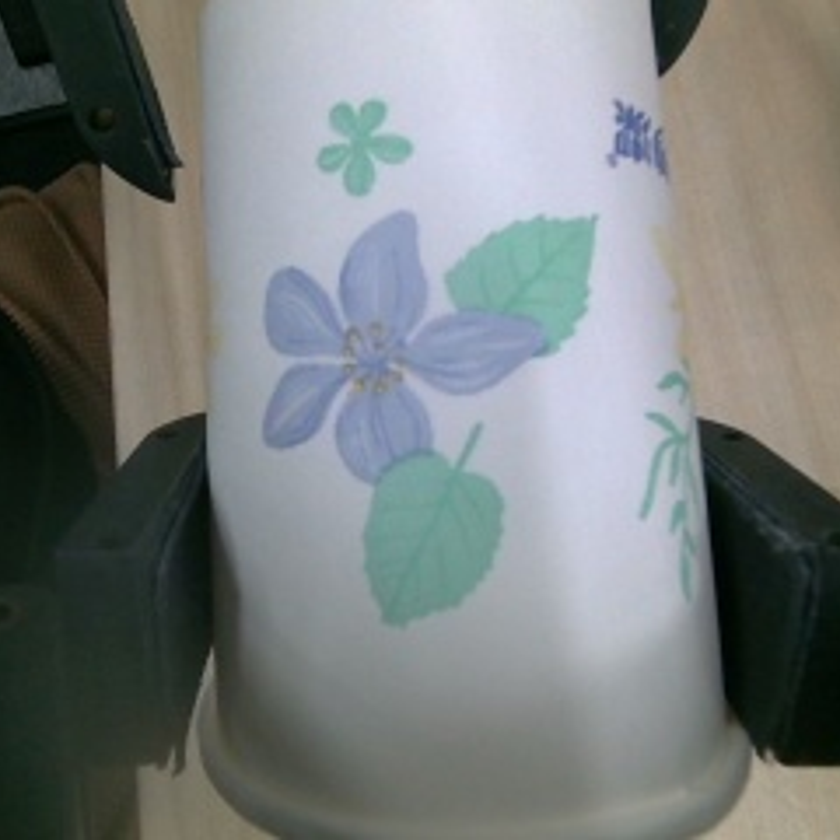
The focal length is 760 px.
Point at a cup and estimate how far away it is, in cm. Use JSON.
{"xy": [460, 435], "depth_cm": 5.6}
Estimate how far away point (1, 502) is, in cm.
24.5
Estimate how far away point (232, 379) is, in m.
0.06
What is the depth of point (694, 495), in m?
0.06
